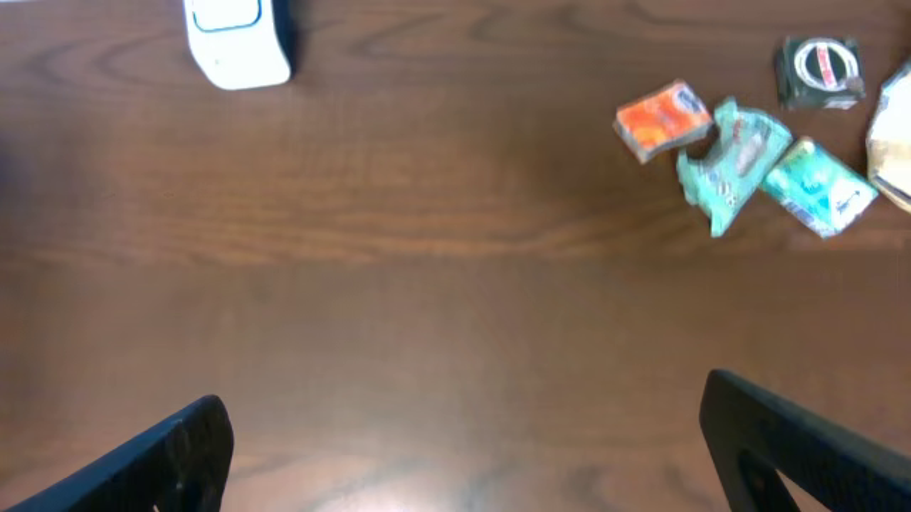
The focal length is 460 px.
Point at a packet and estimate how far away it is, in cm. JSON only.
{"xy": [719, 178], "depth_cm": 40.5}
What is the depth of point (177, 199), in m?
0.486
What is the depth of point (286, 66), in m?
0.490
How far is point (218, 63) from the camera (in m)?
0.473
